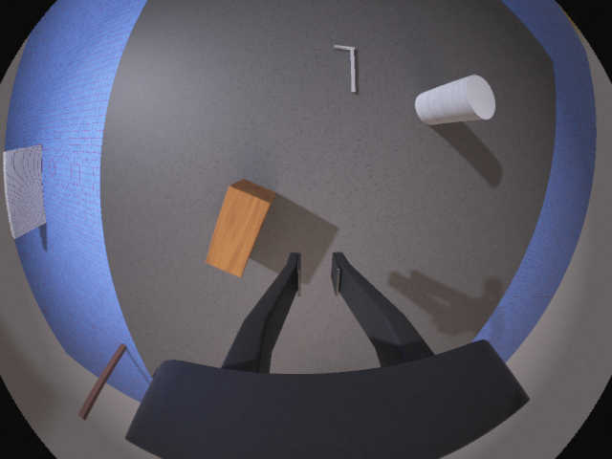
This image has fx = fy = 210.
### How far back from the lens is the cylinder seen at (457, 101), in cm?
The camera sees the cylinder seen at (457, 101) at a depth of 12.2 cm.

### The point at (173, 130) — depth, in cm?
The point at (173, 130) has a depth from the camera of 18.5 cm.

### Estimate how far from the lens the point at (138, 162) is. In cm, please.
The range from the camera to the point at (138, 162) is 19.2 cm.

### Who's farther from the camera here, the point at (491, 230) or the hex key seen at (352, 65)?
Of the pair the point at (491, 230) and the hex key seen at (352, 65), the one farther out is the point at (491, 230).

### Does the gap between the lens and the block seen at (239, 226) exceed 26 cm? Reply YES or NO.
NO

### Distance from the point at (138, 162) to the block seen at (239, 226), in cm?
The 3D distance between the block seen at (239, 226) and the point at (138, 162) comes to 17.1 cm.

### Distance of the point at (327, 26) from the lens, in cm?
The camera sees the point at (327, 26) at a depth of 15.2 cm.

